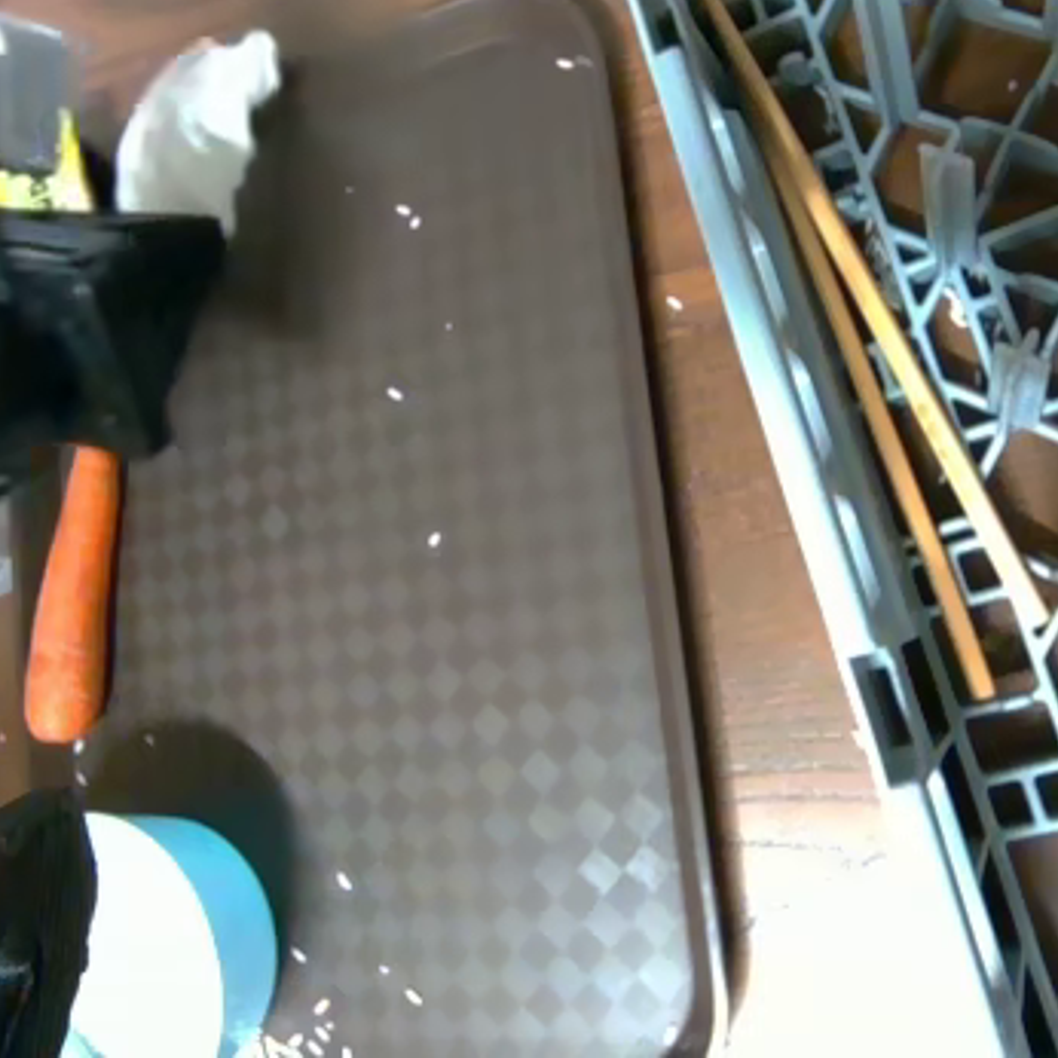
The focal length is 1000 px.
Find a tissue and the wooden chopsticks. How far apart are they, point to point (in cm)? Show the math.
Tissue: at (197, 111), depth ≈ 40.7 cm
Wooden chopsticks: at (863, 359), depth ≈ 30.3 cm
Gap across the image ≈ 27.4 cm
Depth gap = 40.7 - 30.3 = 10.4 cm
Distance = sqrt(gap across the image^2 + depth gap^2) = sqrt(27.4^2 + 10.4^2) = 29.3 cm
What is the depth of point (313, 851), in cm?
38.2
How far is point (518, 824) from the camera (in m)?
0.352
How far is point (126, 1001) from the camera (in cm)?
36.4
